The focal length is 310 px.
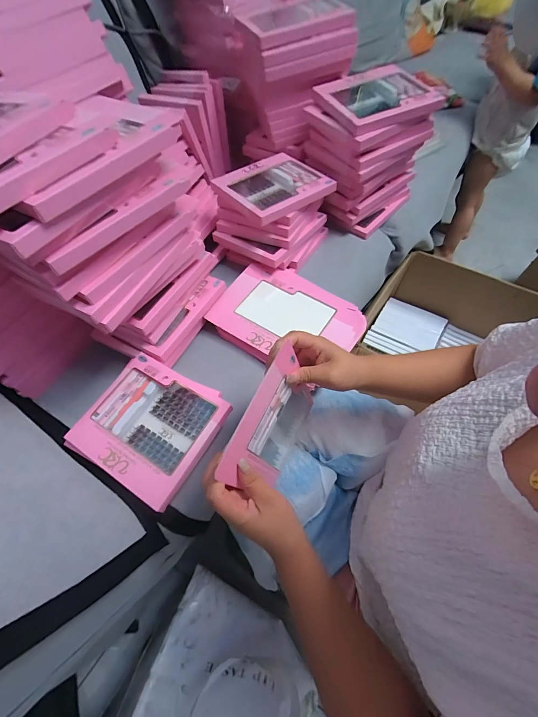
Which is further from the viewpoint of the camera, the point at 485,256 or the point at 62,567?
the point at 485,256

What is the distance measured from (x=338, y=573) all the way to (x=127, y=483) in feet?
1.01

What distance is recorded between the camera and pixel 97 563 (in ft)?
1.07

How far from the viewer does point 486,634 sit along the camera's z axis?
17.6 cm

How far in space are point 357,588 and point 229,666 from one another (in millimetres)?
335

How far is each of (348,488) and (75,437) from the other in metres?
0.43

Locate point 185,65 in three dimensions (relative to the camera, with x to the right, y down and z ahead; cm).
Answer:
(-21.0, -74.3, 78.3)

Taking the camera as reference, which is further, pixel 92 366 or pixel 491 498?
pixel 92 366

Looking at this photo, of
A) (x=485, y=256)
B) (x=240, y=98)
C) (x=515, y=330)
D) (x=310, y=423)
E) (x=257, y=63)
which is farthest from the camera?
(x=485, y=256)

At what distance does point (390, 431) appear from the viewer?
20.09 inches

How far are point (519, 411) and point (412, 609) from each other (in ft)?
0.52

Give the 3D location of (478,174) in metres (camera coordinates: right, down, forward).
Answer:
(0.660, -0.578, 0.980)

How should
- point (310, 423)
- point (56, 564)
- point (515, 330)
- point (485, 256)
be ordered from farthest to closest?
1. point (485, 256)
2. point (310, 423)
3. point (515, 330)
4. point (56, 564)

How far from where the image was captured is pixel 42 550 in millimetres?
295

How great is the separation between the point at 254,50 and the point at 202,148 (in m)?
0.20

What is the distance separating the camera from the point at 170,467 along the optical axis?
420 millimetres

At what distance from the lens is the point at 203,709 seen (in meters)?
0.50

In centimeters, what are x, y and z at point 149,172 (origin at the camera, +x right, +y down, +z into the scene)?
(-14.9, -23.2, 38.5)

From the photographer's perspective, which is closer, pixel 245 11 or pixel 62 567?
pixel 62 567

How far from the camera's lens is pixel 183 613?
0.63 metres

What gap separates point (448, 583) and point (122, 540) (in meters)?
0.34

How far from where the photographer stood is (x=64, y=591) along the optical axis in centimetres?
28.4

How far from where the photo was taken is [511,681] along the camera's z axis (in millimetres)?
158
